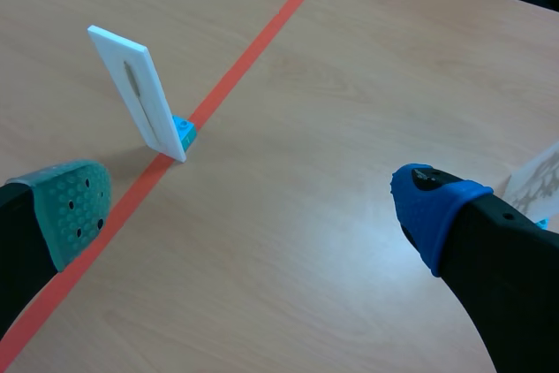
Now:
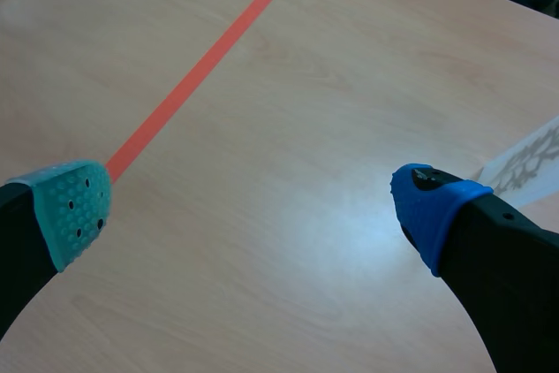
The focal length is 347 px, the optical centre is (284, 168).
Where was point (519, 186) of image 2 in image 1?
[550, 194]
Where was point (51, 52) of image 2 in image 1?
[82, 78]
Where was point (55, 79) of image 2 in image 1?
[86, 104]
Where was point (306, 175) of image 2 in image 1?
[328, 188]
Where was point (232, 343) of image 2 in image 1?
[258, 358]
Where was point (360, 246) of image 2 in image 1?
[385, 258]
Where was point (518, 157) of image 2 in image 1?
[547, 164]
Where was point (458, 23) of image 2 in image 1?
[478, 29]
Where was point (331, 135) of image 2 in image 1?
[352, 148]
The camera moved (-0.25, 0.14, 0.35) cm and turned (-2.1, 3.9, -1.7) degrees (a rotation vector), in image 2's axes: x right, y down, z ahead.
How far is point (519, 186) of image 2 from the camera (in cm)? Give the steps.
Same point in image 1: (550, 194)
Lens distortion: small
With the camera's turn undone = (550, 194) rotated by (2.1, -3.9, 1.7) degrees = (513, 187)
Parallax in x = 513 − 519 = -6 px, too small to triangulate
Depth ≈ 27.0 cm
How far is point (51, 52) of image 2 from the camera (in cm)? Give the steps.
Same point in image 1: (82, 78)
Lens distortion: small
With the camera's turn undone = (82, 78) rotated by (2.1, -3.9, 1.7) degrees = (50, 53)
Parallax in x = 50 − 51 = -1 px, too small to triangulate
Depth ≈ 39.5 cm
